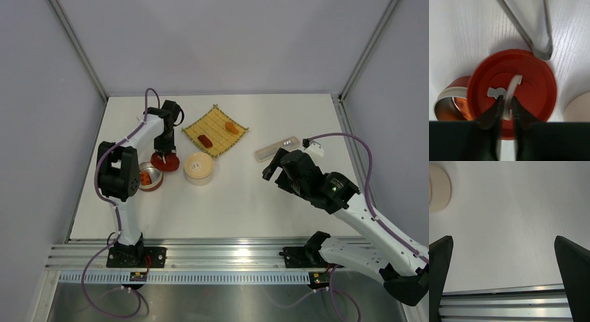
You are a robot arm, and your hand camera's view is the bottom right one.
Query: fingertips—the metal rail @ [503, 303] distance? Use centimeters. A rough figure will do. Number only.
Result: 30
